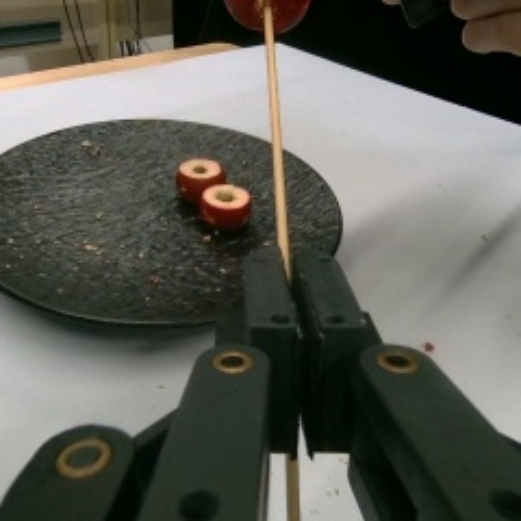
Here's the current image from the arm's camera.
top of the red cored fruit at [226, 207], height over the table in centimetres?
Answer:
2.6cm
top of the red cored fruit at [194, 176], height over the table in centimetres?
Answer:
2.8cm
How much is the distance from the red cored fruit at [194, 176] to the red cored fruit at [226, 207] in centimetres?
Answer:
3.4cm
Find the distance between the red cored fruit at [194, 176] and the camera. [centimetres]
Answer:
27.8cm
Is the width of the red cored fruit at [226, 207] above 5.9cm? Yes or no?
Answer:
No
